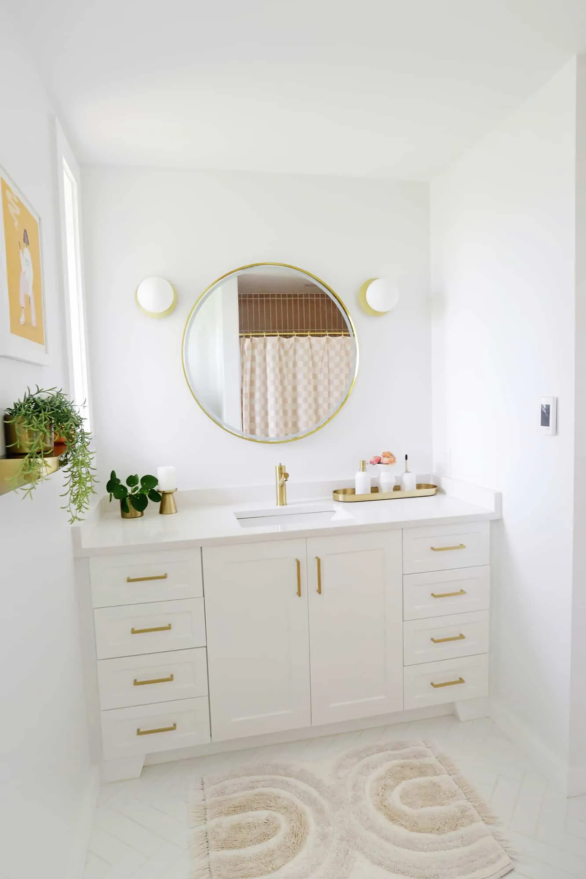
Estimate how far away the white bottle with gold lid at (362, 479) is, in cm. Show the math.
Edge pixels: (362, 459), (362, 495)
Real size ≈ 16.6 cm
Apparent size = 495 − 459 = 36 px
Focal length ≈ 580 px
Distance = focal length × real size / apparent size = 580 × 16.6 / 36 = 267.4 cm
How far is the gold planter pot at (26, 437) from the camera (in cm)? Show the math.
Edge pixels: (4, 435), (53, 435)
Real size ≈ 10.8 cm
Apparent size = 53 − 4 = 49 px
Distance = focal length × real size / apparent size = 580 × 10.8 / 49 = 127.8 cm
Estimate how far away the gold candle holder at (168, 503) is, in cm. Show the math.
Edge pixels: (168, 490), (168, 515)
Real size ≈ 10.9 cm
Apparent size = 515 − 490 = 25 px
Distance = focal length × real size / apparent size = 580 × 10.9 / 25 = 252.9 cm
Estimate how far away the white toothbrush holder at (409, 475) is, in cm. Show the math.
Edge pixels: (406, 454), (406, 491)
Real size ≈ 18.0 cm
Apparent size = 491 − 454 = 37 px
Distance = focal length × real size / apparent size = 580 × 18.0 / 37 = 282.2 cm
